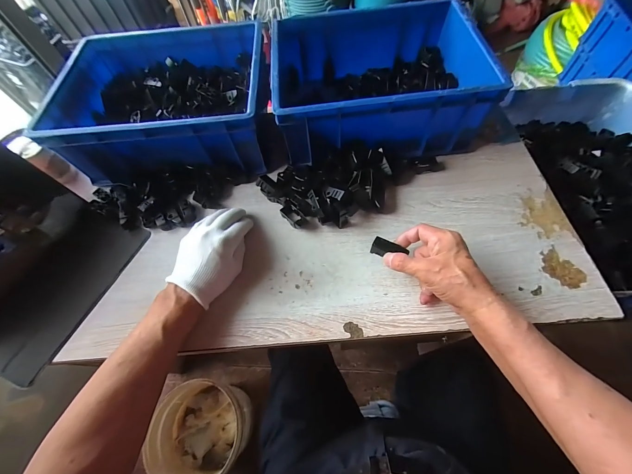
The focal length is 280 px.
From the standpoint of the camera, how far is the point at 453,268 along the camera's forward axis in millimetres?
316

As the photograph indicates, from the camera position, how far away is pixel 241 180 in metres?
0.495

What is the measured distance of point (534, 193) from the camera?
17.49 inches

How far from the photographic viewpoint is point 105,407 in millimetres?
274

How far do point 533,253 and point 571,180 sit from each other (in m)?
0.232

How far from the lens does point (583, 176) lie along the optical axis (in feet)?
1.654

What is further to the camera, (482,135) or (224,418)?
(224,418)

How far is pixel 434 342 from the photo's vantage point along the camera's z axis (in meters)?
1.010

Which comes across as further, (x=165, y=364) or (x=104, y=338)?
(x=104, y=338)

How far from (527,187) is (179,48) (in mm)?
671

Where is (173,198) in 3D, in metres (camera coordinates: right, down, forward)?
(-0.240, -0.065, 0.468)

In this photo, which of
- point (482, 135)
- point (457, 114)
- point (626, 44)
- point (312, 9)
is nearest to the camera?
point (457, 114)

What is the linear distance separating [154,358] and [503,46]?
259.3cm

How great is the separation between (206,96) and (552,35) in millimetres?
1836

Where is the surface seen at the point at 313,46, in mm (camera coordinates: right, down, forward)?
(-4, -379, 552)

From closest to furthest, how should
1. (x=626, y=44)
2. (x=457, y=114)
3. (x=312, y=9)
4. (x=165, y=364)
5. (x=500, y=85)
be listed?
1. (x=165, y=364)
2. (x=500, y=85)
3. (x=457, y=114)
4. (x=626, y=44)
5. (x=312, y=9)

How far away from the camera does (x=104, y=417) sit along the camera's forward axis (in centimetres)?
26.9

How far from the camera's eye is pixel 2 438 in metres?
0.812

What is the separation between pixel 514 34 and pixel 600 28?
129.6cm

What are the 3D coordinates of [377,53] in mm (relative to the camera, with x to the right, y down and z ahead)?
(127, -376, 568)

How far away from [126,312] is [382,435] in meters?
0.411

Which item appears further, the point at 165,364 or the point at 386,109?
the point at 386,109

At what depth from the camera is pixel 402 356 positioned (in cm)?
102.2
